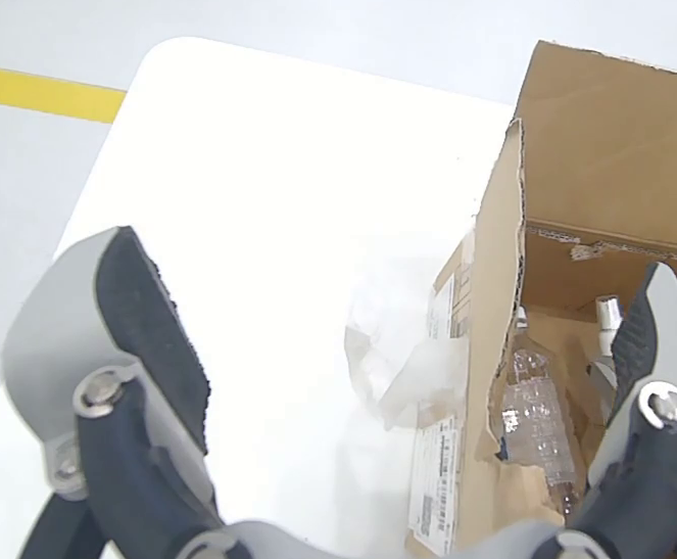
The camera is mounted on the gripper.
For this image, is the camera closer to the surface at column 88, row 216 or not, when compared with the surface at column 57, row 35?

Yes.

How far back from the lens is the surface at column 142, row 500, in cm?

7.6 cm.

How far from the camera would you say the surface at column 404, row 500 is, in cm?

42.8 cm.

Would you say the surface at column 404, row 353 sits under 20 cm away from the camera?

No.

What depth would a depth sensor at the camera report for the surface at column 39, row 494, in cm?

41.7 cm.

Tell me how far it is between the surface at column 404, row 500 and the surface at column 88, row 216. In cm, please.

39.4 cm.

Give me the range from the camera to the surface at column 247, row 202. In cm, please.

50.4 cm.

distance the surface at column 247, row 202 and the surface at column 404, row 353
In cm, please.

21.7 cm.

